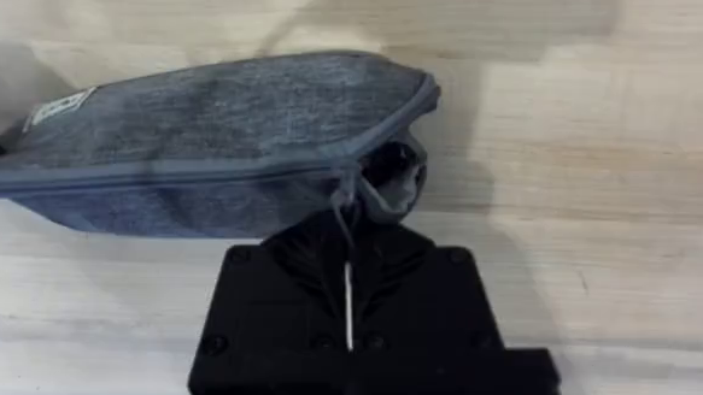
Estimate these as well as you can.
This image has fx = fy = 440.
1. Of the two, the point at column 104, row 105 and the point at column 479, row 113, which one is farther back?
The point at column 479, row 113
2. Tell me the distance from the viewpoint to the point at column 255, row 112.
20.4 centimetres
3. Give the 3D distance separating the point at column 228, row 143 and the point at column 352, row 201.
6.3 centimetres
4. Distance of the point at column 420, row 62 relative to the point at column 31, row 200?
20.1 centimetres
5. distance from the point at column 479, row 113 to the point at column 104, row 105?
19.5 centimetres
